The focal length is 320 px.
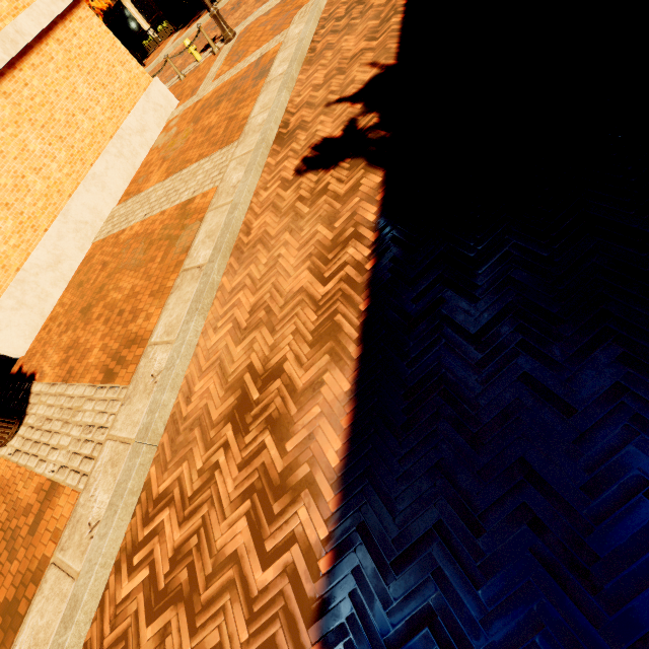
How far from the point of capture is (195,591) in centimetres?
260

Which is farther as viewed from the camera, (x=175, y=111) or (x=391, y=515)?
(x=175, y=111)

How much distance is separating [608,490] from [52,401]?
6944 millimetres

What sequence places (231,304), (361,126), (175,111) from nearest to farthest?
1. (231,304)
2. (361,126)
3. (175,111)

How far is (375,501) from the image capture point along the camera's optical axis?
222cm

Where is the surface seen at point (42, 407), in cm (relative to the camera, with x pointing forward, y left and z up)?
(539, 469, -137)

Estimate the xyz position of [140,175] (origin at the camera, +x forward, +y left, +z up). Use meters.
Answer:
(9.20, 5.22, 4.21)

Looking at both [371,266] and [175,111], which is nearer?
[371,266]

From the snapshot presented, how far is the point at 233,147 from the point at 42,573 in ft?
22.6

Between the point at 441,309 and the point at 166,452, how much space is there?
319 cm

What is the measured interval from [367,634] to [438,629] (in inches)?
16.9

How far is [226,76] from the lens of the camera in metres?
9.21

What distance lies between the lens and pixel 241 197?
5102mm

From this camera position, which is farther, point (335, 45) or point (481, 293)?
point (335, 45)

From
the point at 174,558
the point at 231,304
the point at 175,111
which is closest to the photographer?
the point at 174,558

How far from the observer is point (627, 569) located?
152cm

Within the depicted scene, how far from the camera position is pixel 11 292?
7.12 meters

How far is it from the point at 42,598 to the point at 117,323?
3569mm

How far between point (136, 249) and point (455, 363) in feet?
21.8

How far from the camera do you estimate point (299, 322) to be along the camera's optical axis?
3381 millimetres

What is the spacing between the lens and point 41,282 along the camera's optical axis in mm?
7570

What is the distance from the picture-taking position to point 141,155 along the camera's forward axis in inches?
388

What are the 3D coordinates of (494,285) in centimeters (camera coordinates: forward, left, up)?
(248, -130, 30)
